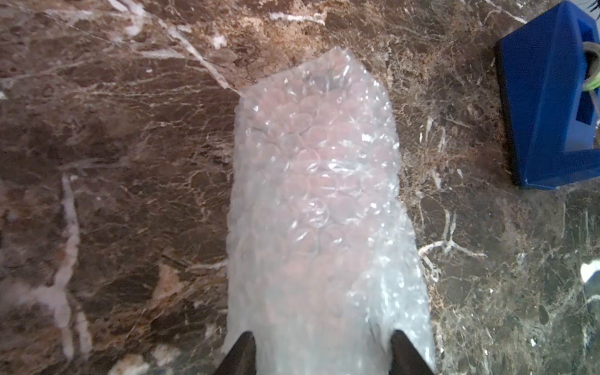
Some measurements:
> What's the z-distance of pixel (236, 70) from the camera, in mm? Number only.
168
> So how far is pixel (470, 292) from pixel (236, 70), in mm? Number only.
228
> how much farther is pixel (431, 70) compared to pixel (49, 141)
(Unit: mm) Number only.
112
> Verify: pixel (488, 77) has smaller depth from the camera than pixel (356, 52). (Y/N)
N
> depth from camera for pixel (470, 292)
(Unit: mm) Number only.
214
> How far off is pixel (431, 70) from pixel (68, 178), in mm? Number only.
260
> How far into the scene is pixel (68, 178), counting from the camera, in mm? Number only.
129
